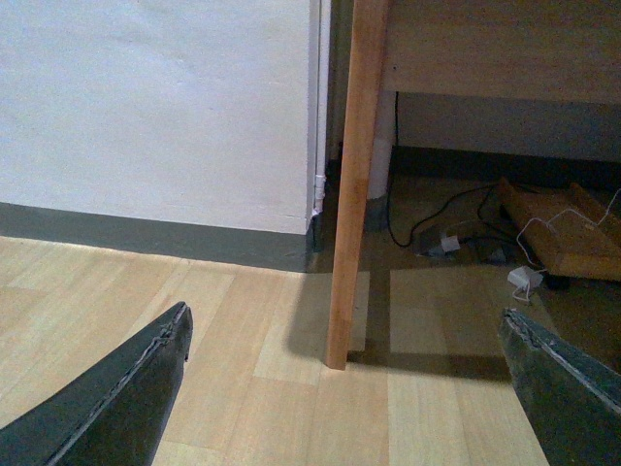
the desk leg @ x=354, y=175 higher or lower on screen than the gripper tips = higher
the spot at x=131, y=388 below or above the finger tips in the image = below
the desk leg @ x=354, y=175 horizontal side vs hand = right
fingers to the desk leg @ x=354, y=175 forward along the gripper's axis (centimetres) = 40.1
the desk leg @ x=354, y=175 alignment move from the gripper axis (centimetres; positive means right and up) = (5.1, -11.2)
